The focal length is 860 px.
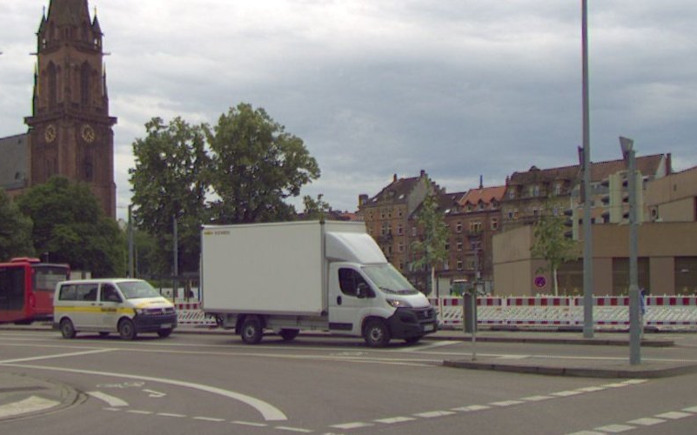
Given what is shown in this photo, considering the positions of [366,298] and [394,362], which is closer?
[394,362]

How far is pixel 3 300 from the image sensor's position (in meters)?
37.8

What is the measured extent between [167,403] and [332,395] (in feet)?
7.77

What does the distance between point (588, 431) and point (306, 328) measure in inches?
580

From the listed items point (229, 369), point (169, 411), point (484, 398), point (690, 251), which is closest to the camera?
point (169, 411)

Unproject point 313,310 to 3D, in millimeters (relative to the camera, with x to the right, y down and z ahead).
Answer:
(-963, 2327, 22711)

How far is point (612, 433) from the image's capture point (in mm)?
8932

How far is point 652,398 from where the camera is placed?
11.6 m

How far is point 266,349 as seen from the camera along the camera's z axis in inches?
877

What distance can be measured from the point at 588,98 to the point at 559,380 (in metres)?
10.4

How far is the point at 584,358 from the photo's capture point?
18.0 meters

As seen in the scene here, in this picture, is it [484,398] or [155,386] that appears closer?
[484,398]

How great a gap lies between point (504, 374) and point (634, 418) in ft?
17.4

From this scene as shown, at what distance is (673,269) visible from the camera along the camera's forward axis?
153 ft

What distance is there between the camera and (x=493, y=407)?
10.6 metres

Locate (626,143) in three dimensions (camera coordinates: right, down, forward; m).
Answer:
(4.51, -1.16, 15.50)

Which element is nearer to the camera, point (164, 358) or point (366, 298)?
point (164, 358)

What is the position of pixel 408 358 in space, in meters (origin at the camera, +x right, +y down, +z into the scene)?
(1.24, 2.93, 18.99)

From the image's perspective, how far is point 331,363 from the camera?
1807 centimetres

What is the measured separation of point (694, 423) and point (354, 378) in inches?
251

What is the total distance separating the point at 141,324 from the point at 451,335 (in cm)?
951

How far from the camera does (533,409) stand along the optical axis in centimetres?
1046

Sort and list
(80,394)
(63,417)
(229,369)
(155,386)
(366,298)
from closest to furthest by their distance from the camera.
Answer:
(63,417) < (80,394) < (155,386) < (229,369) < (366,298)
